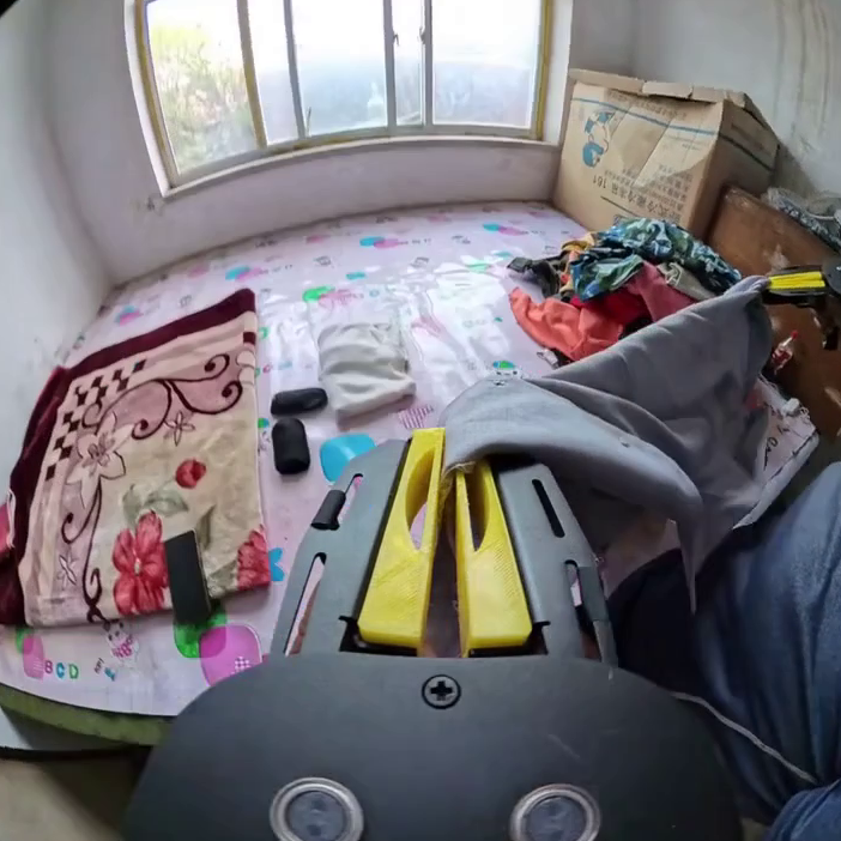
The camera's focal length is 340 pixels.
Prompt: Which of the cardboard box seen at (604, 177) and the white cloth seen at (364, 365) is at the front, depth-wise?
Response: The white cloth.

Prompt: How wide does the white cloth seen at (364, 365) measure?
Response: 0.253m.

